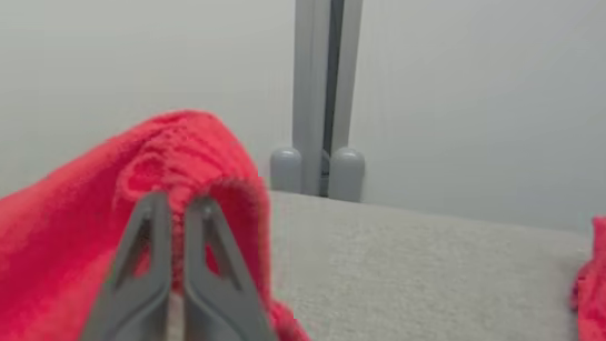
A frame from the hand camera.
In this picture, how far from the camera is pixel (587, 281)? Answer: It's roughly 0.295 metres from the lens.
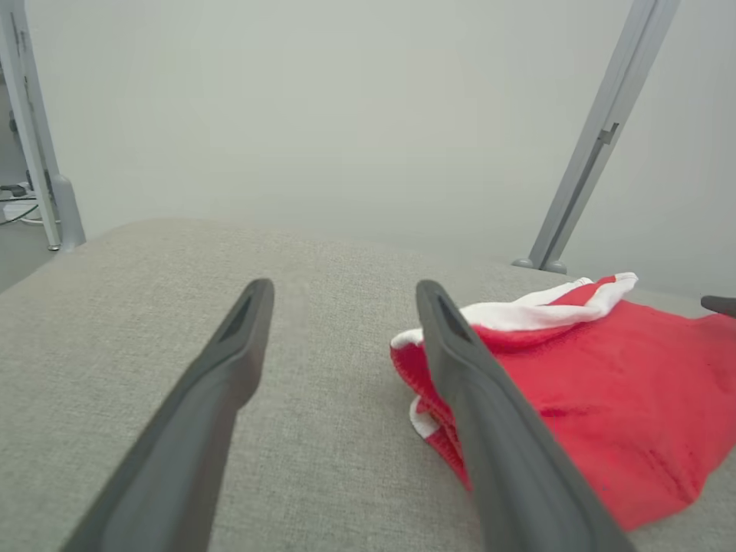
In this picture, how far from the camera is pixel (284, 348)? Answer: It's roughly 0.264 metres from the lens.
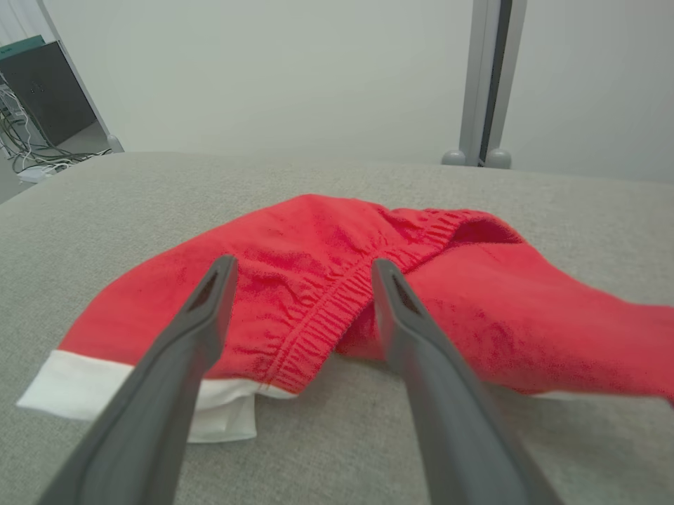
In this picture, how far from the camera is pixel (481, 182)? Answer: It's roughly 0.315 metres from the lens.
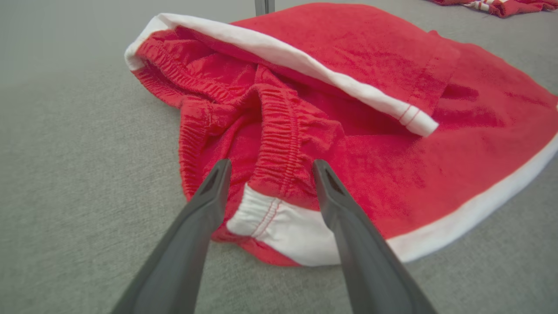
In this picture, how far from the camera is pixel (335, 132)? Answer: It's roughly 0.121 metres from the lens.
